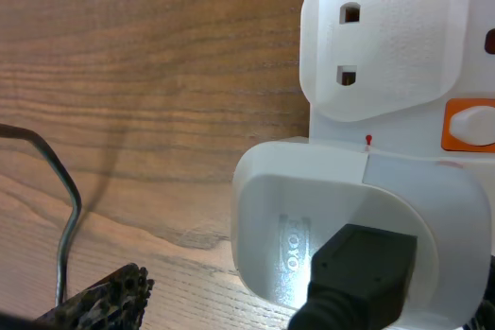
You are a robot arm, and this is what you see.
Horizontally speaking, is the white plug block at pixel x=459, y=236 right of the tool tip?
Yes.
